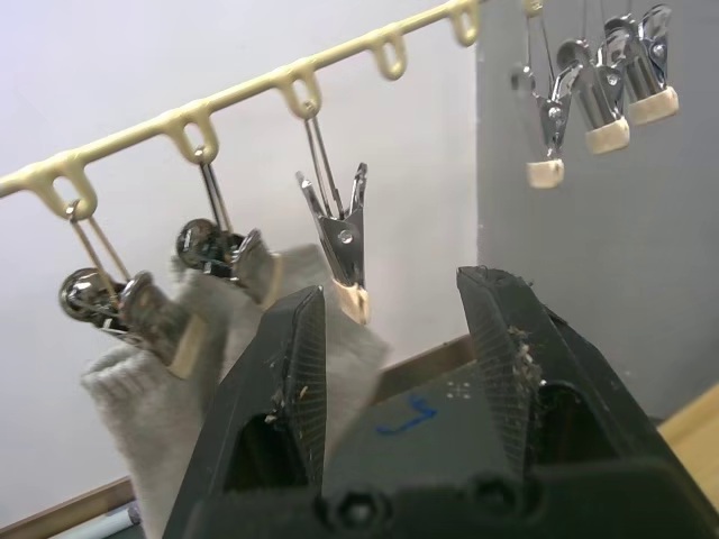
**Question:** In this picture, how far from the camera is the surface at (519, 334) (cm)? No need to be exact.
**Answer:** 7

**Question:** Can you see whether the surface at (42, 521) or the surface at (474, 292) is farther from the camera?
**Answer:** surface at (42, 521)

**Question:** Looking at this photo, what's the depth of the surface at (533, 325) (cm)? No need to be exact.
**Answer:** 7

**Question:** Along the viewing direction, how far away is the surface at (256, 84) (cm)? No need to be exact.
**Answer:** 19

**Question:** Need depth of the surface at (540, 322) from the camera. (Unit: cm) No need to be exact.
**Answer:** 7

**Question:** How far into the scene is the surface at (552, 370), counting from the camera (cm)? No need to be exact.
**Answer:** 7

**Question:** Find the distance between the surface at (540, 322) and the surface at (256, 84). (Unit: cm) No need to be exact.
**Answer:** 16

